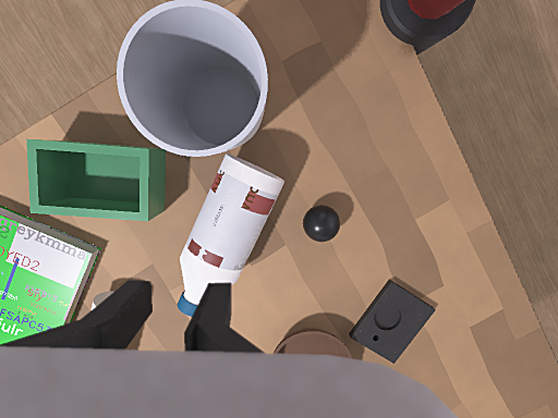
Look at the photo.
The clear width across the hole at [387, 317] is 3.2 centimeters.
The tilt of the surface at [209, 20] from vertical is 1°.
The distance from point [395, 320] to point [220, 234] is 23.8 centimeters.
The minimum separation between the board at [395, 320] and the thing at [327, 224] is 9.2 centimeters.
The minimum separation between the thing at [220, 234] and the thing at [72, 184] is 3.9 centimeters.
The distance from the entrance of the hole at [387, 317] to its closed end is 0.5 centimeters.
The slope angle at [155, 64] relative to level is 88°.
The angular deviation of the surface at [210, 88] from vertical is 90°.
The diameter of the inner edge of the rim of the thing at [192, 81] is 8.7 centimeters.
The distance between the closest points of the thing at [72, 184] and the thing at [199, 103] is 2.9 centimeters.
